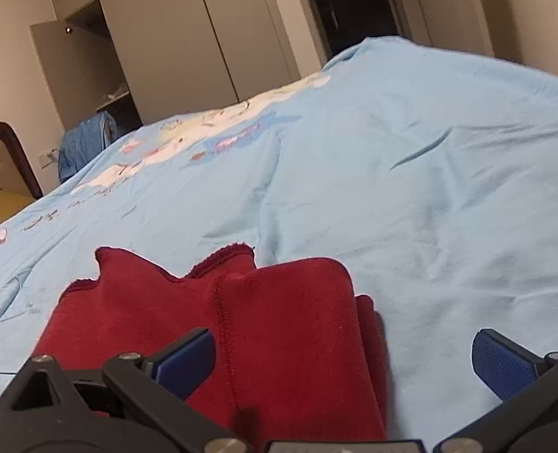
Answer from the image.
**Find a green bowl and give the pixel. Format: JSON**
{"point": null}

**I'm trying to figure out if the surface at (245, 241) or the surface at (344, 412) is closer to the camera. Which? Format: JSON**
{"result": "surface at (344, 412)"}

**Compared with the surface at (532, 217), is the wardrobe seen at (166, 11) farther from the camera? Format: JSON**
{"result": true}

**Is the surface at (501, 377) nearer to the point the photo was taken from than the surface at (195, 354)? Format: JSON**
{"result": true}

